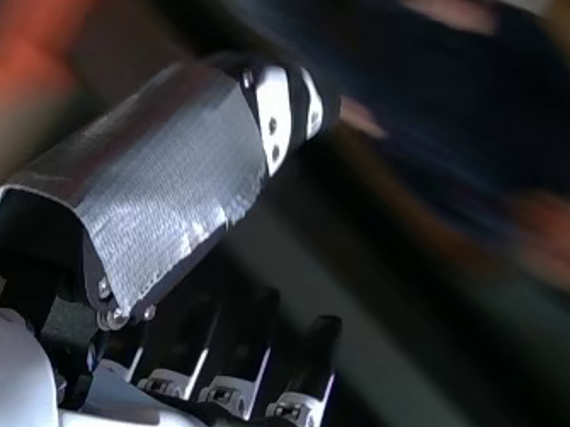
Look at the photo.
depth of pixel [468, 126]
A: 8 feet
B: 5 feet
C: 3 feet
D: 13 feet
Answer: B
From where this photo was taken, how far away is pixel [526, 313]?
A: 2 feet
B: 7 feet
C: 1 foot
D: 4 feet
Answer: B
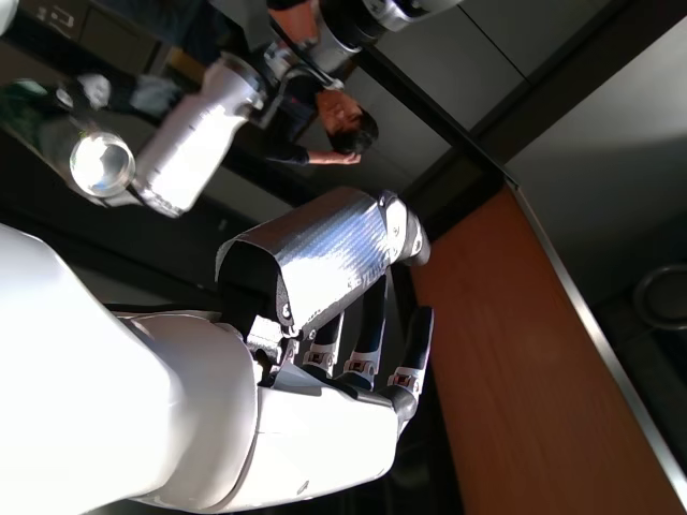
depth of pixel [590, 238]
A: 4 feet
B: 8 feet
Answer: B
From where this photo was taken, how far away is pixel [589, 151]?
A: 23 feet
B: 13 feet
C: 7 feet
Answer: C
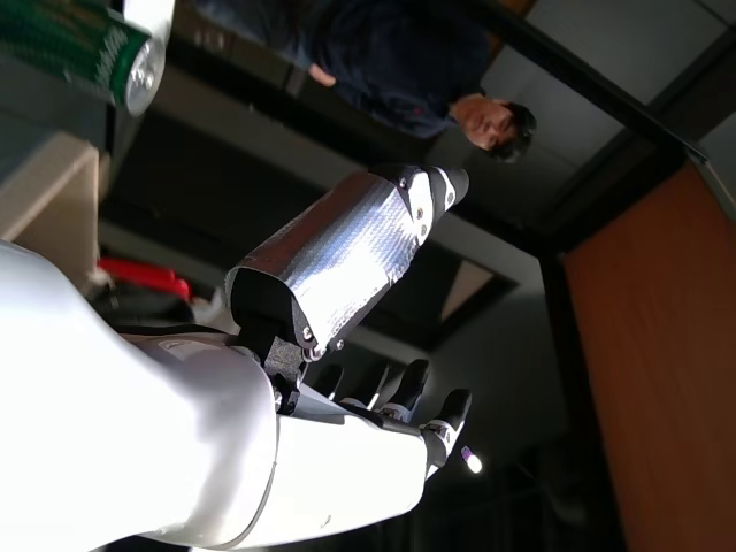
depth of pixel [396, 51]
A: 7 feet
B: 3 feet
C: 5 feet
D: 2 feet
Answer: C
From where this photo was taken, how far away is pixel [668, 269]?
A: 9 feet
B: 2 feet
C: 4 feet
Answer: B
